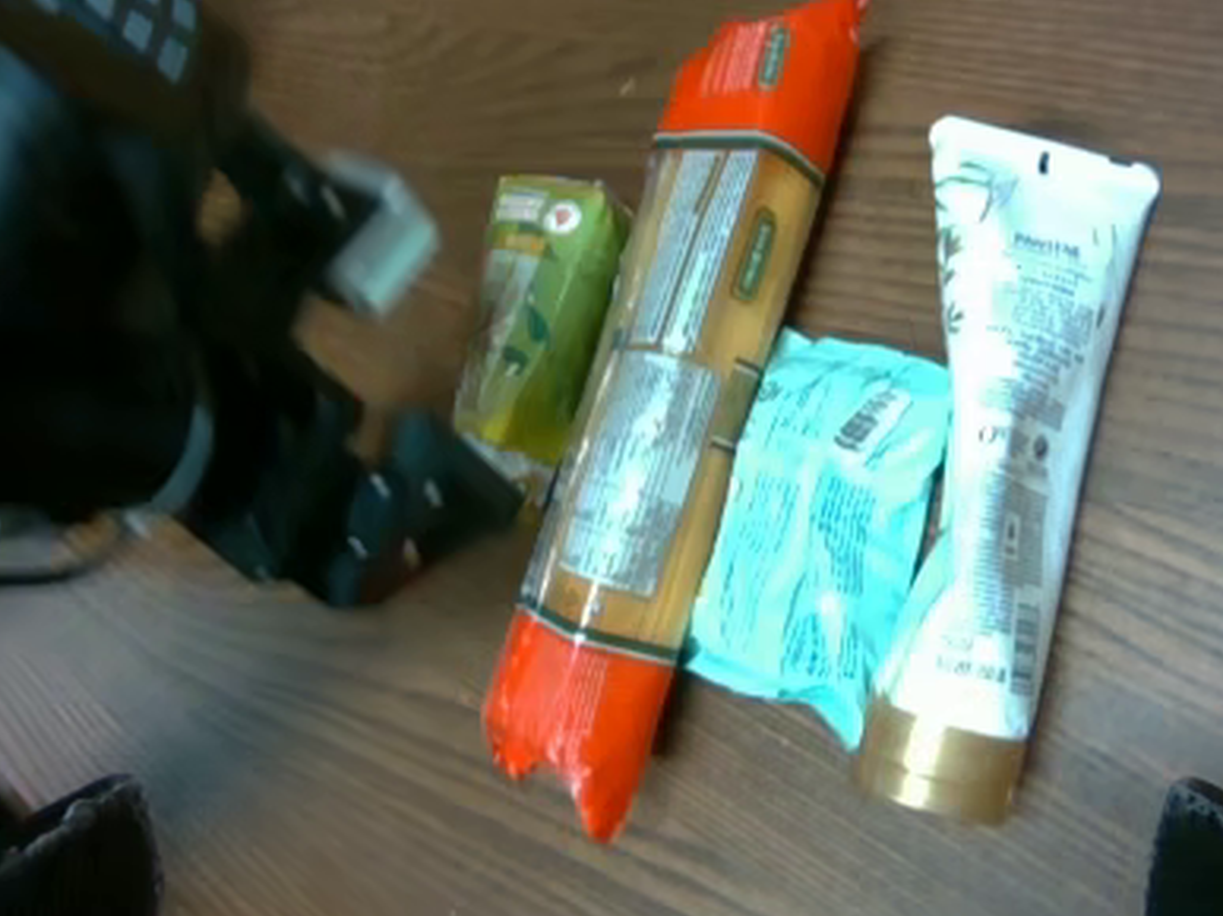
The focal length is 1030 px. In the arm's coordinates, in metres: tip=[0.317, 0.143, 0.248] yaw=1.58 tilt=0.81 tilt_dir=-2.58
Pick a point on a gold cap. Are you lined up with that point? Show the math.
Gold cap: at (933, 765)
Spot straight below the gripper: (1046, 749)
Offset right in the image ≈ -0.024 m
Offset up in the image ≈ -0.004 m
Image right, in the arm's axes = (cos(yaw), sin(yaw)) = (cos(1.58), sin(1.58)) = (-0.009, 1.000)
Image up, in the arm's axes = (-sin(yaw), cos(yaw)) = (-1.000, -0.009)
Move = offset right × image right + offset up × image up = -0.024 × (-0.009, 1.000) + (-0.004) × (-1.000, -0.009) = (0.004, -0.024) m
Target = tip + move = (0.317, 0.143) + (0.004, -0.024) = (0.321, 0.119) m
Length of the move = √(0.004² + (-0.024)²) = 0.024 m
Lined up (within 0.02 m)? 0.024 ≥ 0.02, so no
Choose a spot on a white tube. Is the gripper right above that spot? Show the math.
White tube: at (1047, 206)
Spot straight below the gripper: (1046, 749)
Offset right in the image ≈ 0.017 m
Offset up in the image ≈ 0.166 m
Image right, in the arm's axes = (cos(yaw), sin(yaw)) = (cos(1.58), sin(1.58)) = (-0.009, 1.000)
Image up, in the arm's axes = (-sin(yaw), cos(yaw)) = (-1.000, -0.009)
Move = offset right × image right + offset up × image up = 0.017 × (-0.009, 1.000) + 0.166 × (-1.000, -0.009) = (-0.166, 0.016) m
Target = tip + move = (0.317, 0.143) + (-0.166, 0.016) = (0.151, 0.159) m
Length of the move = √((-0.166)² + 0.016²) = 0.167 m
Lined up (within 0.02 m)? 0.167 ≥ 0.02, so no
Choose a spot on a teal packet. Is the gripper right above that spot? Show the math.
Teal packet: at (851, 418)
Spot straight below the gripper: (1046, 749)
Offset right in the image ≈ -0.049 m
Offset up in the image ≈ 0.105 m
Image right, in the arm's axes = (cos(yaw), sin(yaw)) = (cos(1.58), sin(1.58)) = (-0.009, 1.000)
Image up, in the arm's axes = (-sin(yaw), cos(yaw)) = (-1.000, -0.009)
Move = offset right × image right + offset up × image up = -0.049 × (-0.009, 1.000) + 0.105 × (-1.000, -0.009) = (-0.105, -0.050) m
Target = tip + move = (0.317, 0.143) + (-0.105, -0.050) = (0.212, 0.093) m
Length of the move = √((-0.105)² + (-0.050)²) = 0.116 m
Lined up (within 0.02 m)? 0.116 ≥ 0.02, so no
